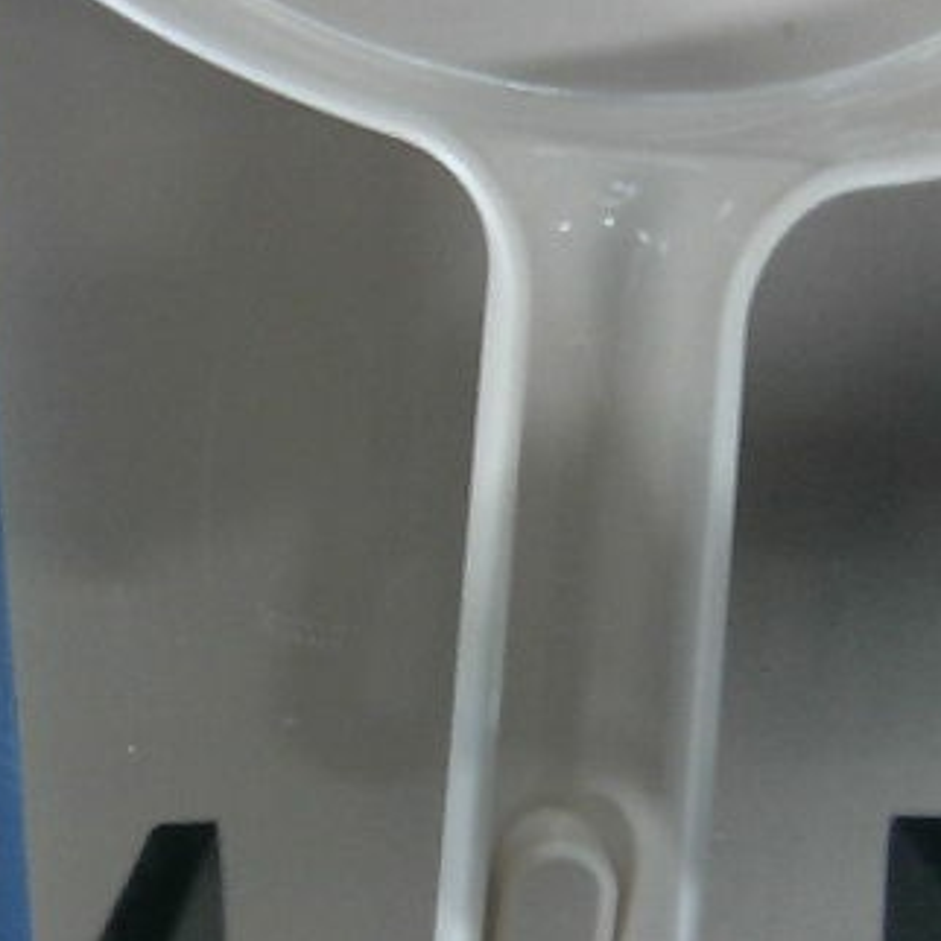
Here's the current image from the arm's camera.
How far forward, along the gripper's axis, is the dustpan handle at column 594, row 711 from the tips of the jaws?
About 4.5 centimetres.
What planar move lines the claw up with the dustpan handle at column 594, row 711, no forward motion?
Right by 0.8 centimetres and up by 0.2 centimetres.
